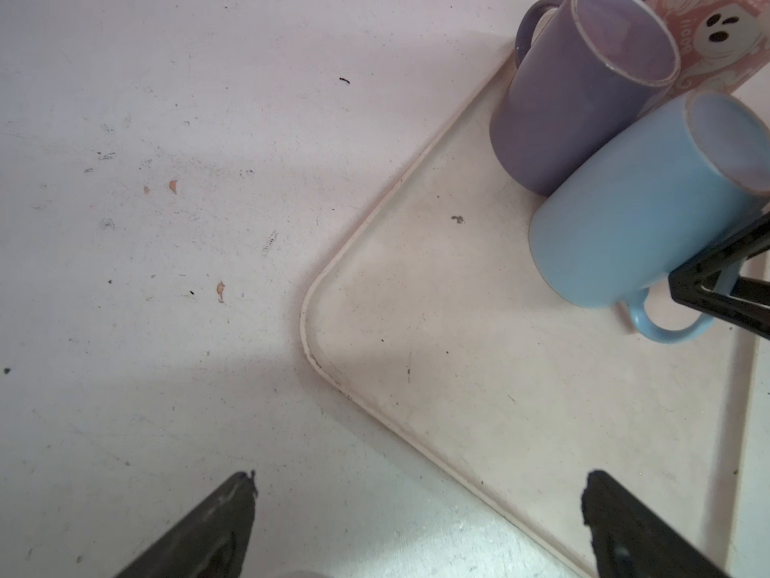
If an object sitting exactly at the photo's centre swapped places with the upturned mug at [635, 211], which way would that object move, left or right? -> Right
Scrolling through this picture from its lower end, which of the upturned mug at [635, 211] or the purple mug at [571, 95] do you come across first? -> The upturned mug
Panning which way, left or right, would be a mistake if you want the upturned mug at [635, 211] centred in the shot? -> Left
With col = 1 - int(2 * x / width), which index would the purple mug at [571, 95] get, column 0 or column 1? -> Column 0
